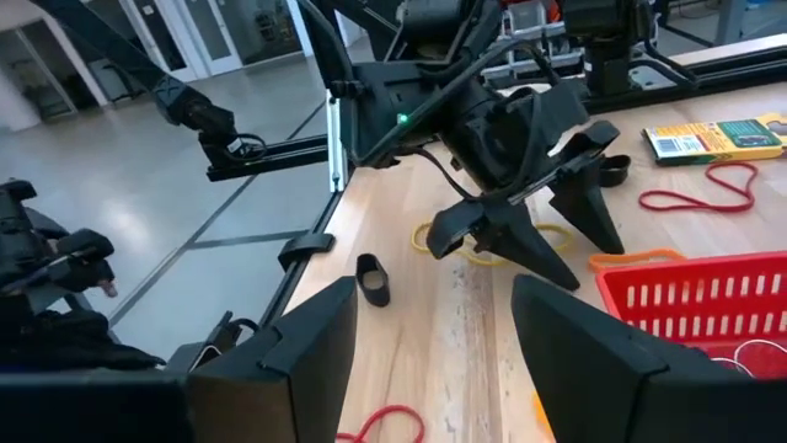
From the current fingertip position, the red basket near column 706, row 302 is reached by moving 6.6 in right, 2.6 in down and 3.9 in forward.
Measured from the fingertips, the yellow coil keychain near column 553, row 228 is 11.2 in away.
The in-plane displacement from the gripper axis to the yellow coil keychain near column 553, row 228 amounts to 5.2 in right and 3.0 in down.
